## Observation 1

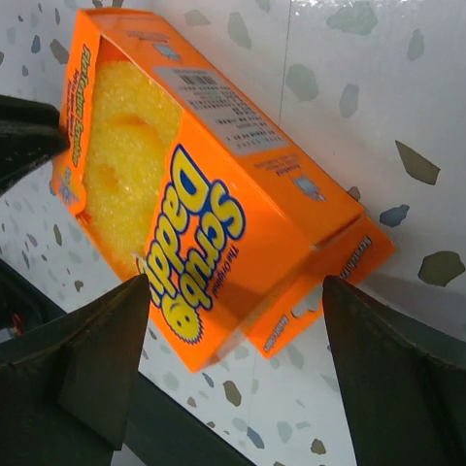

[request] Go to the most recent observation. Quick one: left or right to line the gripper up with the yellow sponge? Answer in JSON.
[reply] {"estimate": "left"}
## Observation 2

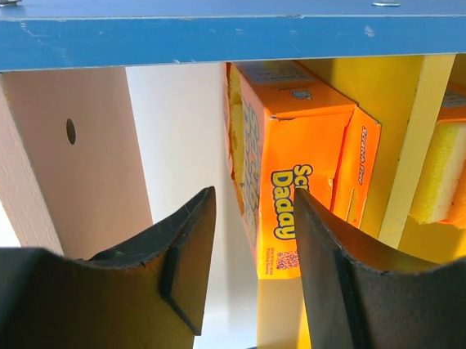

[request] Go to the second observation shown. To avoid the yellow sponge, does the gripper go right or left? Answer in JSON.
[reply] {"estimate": "left"}
